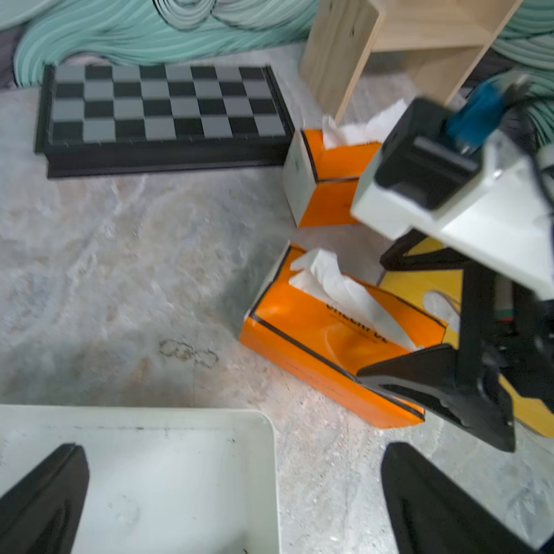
Operator: How do I get my jaws over to the paper at pixel (357, 133)? Need all three directions. Answer in cm.
Robot: right 13.4 centimeters, up 7.1 centimeters, forward 30.5 centimeters
Operator: how far away is the shallow white bin at pixel (182, 468) from the camera in this shot
Answer in cm.
Robot: approximately 26.2 centimeters
Operator: What's the lateral misalignment of the shallow white bin at pixel (182, 468) relative to the jaws in cm?
Robot: left 4.3 centimeters
